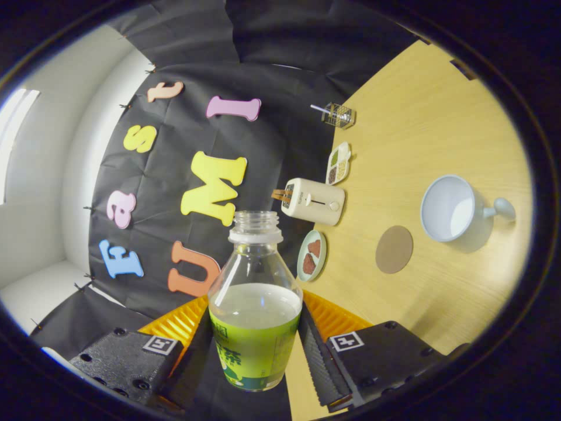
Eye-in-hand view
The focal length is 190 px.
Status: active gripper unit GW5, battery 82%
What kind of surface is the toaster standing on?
It is standing on a light wooden table.
How far does the surface at (360, 115) lie from the point of view of this shot? Measure in millimeters.
607
In this image, which is closer: the coaster at (394, 249) or the uncapped bottle at (255, 316)?
uncapped bottle
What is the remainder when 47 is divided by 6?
The remainder is 5, because 6 times 7 is 42.
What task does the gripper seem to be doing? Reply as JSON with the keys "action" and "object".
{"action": "holding", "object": "bottle"}
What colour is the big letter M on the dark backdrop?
Yellow
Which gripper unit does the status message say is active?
GW5
